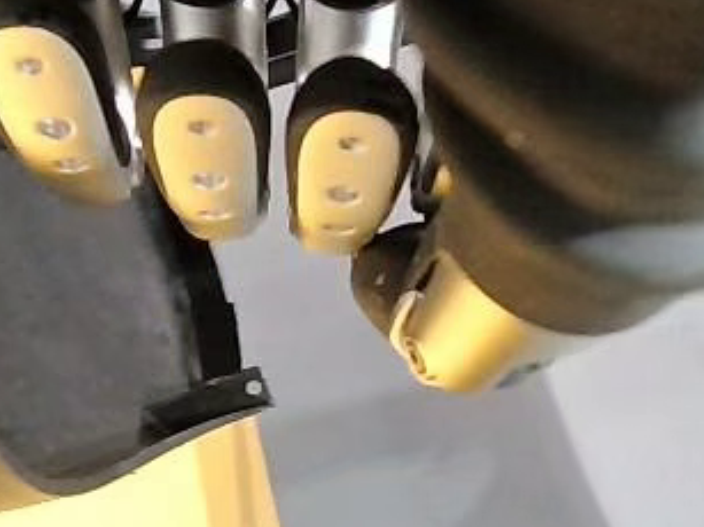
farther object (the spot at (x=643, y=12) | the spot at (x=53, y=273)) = the spot at (x=53, y=273)
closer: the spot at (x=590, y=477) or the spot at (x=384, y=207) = the spot at (x=384, y=207)
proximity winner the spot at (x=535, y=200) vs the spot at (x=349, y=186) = the spot at (x=535, y=200)
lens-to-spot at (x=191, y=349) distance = 335 millimetres
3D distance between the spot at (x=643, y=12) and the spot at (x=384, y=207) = 56 millimetres
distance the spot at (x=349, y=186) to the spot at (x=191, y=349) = 254 millimetres
